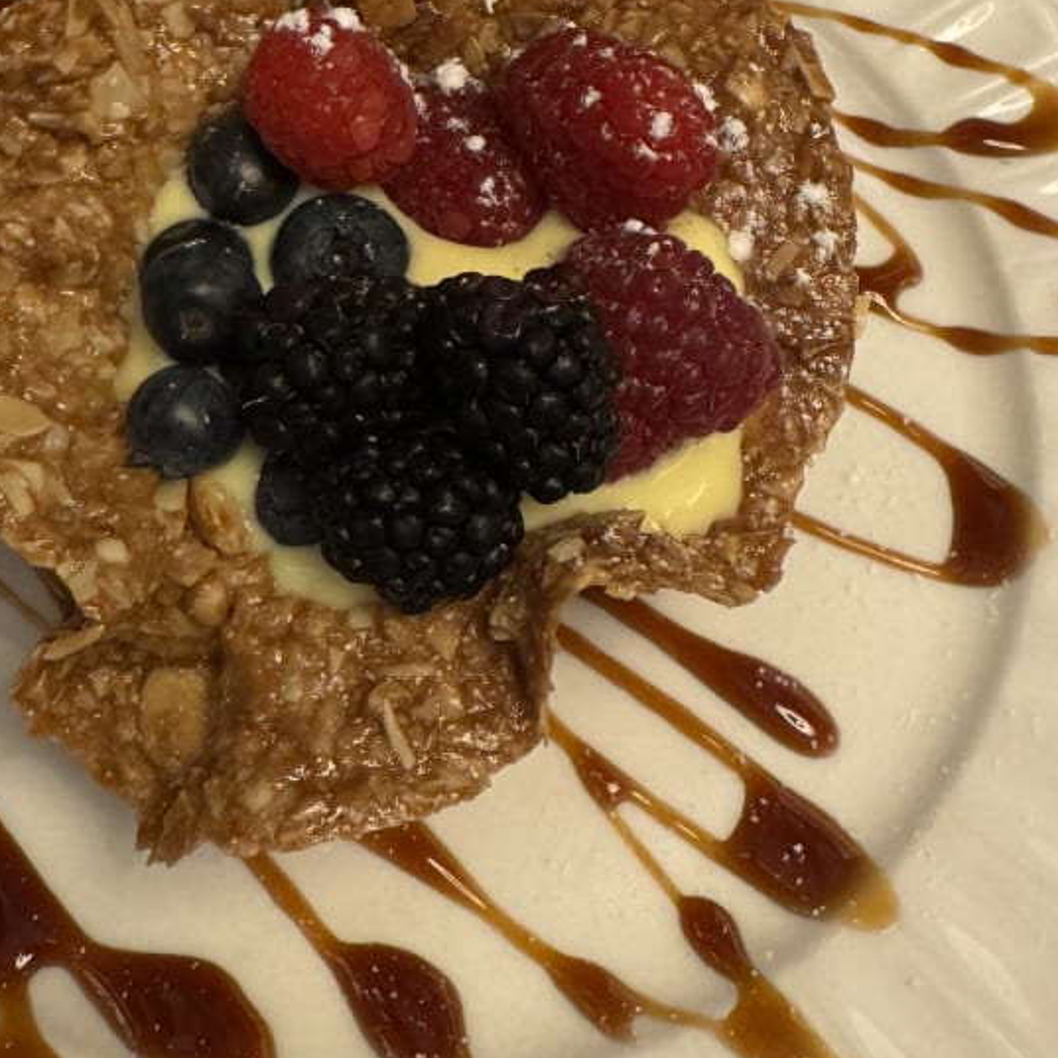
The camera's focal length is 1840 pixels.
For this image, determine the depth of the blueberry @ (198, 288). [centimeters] 21 cm
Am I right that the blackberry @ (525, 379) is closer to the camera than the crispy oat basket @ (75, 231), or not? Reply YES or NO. YES
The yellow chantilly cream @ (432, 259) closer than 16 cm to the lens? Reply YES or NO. NO
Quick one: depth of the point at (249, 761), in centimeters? 20 cm
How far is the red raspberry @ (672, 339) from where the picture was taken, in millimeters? 204 mm
